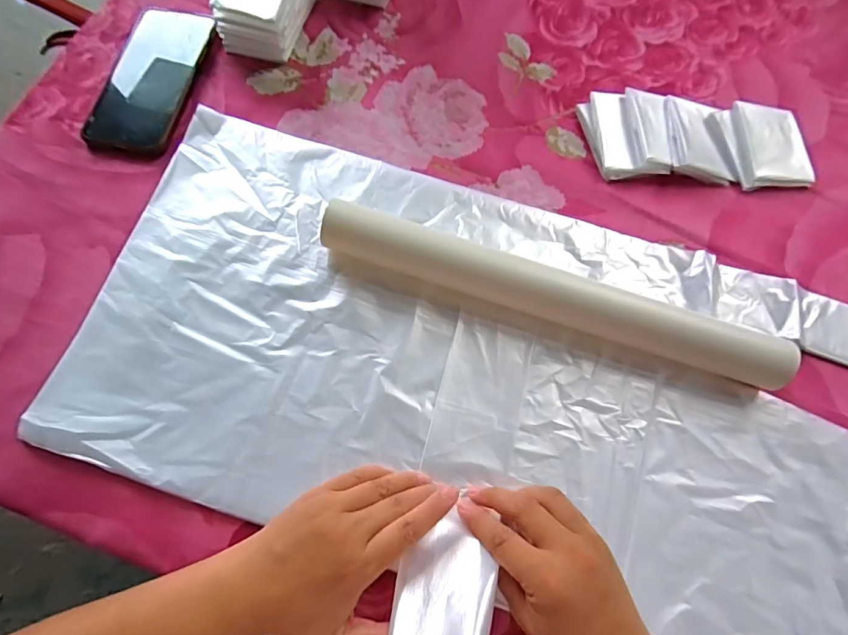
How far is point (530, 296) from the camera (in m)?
0.325
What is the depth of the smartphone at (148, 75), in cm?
42.2
